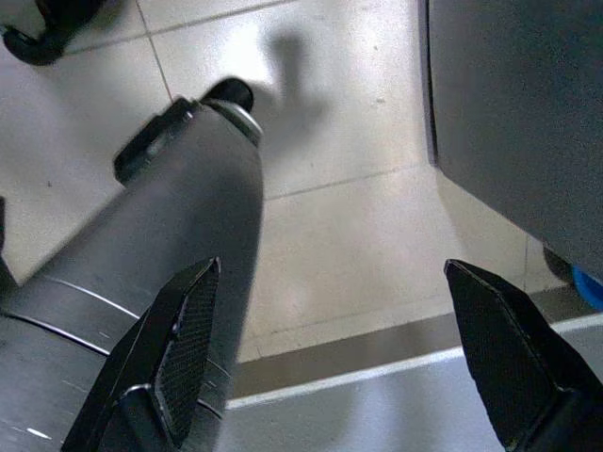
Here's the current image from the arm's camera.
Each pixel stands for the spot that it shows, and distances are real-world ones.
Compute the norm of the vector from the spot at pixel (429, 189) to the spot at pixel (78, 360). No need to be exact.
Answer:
approx. 65 centimeters
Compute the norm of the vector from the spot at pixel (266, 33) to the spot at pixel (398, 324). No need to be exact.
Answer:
approx. 60 centimeters
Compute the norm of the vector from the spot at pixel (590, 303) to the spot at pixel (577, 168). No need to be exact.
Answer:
approx. 55 centimeters
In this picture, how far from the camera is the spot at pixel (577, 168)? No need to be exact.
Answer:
approx. 31 centimeters
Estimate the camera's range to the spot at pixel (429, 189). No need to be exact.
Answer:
approx. 67 centimeters
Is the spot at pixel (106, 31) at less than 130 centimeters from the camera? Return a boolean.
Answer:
true
